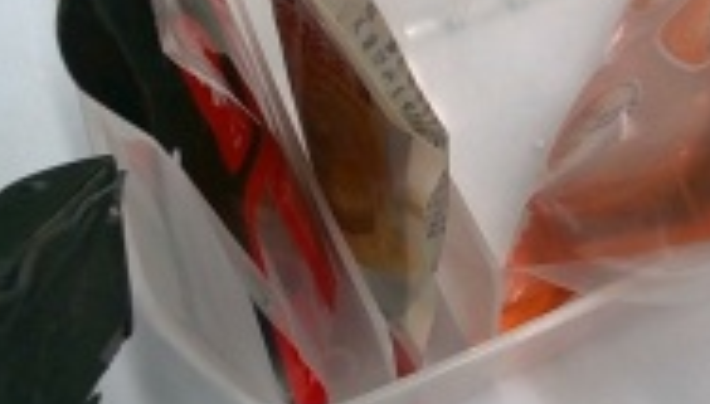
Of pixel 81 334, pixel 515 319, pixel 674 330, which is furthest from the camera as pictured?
pixel 674 330

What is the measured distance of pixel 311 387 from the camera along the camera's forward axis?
0.209 meters

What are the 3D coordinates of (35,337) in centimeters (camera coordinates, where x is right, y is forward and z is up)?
(-2.8, 7.5, -1.2)

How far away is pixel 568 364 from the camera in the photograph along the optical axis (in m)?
0.226

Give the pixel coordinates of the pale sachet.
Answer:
(345, 77)

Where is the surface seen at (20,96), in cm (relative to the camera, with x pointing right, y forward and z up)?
(-12.0, 30.0, 3.9)

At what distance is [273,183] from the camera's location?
6.37 inches

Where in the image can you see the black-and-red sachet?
(171,118)

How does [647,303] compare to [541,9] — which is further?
[541,9]

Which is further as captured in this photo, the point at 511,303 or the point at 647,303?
the point at 647,303

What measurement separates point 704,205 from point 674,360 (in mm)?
67

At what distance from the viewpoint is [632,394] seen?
220 millimetres

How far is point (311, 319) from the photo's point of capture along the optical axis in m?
0.189

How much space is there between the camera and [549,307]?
0.666ft

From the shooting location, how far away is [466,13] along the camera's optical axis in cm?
29.3

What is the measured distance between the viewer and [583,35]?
286 mm

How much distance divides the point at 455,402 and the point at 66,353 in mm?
160

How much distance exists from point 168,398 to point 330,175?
9.4 centimetres

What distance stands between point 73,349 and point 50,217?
0.013m
